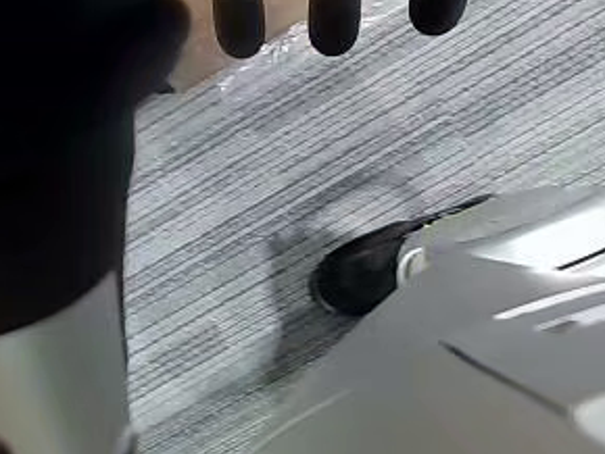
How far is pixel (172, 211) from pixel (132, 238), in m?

Approximately 0.046 m.

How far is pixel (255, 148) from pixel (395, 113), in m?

Approximately 0.130 m.

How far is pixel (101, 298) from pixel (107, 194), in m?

Approximately 0.012 m.

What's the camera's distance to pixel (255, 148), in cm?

56.8 cm.

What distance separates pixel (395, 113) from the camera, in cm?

Approximately 54.9 cm.

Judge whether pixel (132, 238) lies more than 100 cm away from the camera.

nope

